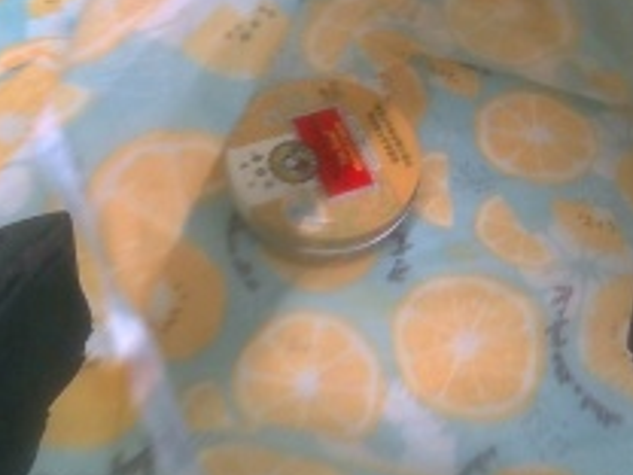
1. Please estimate how far the spot at pixel (397, 473) lies from the spot at pixel (269, 327). Give it in cm. Return JSON.
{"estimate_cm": 6.1}
2. Which is closer to where the photo was taken from, the spot at pixel (397, 473) or the spot at pixel (406, 117)? Return JSON.
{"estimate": "spot at pixel (397, 473)"}
3. checking depth order, the spot at pixel (178, 4) or the spot at pixel (354, 41) nearer the camera? Return JSON.
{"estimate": "spot at pixel (178, 4)"}
4. What depth would a depth sensor at the camera report for the spot at pixel (321, 382), in cm? Return JSON.
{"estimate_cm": 21.7}
